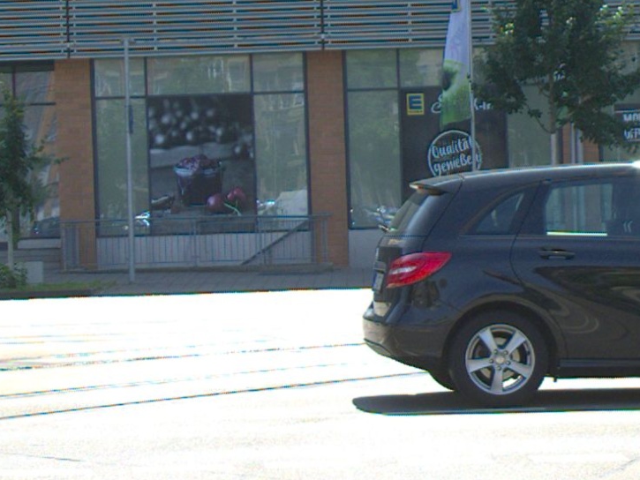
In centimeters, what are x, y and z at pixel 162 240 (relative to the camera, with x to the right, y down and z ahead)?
(-296, 1, 5699)

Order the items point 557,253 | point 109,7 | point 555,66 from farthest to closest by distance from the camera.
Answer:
point 109,7, point 555,66, point 557,253

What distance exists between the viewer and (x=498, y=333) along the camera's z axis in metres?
19.2

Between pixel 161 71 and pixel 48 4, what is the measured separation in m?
2.81

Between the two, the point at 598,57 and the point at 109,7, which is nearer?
the point at 598,57

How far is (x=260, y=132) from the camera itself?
64.3m

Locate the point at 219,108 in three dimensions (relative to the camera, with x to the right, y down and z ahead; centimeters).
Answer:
(-214, -277, 6431)

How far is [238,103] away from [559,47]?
11392mm

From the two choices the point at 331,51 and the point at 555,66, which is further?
the point at 331,51

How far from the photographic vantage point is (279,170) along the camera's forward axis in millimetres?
64276

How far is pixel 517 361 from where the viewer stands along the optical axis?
19183 mm

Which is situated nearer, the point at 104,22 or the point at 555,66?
the point at 555,66

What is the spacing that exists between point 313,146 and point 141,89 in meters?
3.86

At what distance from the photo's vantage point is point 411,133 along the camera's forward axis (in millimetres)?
64186

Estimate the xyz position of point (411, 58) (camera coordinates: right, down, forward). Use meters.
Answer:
(1.95, -3.83, 64.22)

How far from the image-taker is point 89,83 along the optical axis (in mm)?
64333

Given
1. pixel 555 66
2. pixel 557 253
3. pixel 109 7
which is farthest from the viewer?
pixel 109 7

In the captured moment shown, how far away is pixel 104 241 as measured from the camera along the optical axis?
64.1 metres

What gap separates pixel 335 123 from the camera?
64.1 m

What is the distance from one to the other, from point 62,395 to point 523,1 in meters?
42.3

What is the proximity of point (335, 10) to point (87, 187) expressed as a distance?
6473 mm

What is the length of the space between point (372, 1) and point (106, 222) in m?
7.36

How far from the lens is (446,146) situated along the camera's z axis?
64.1 metres
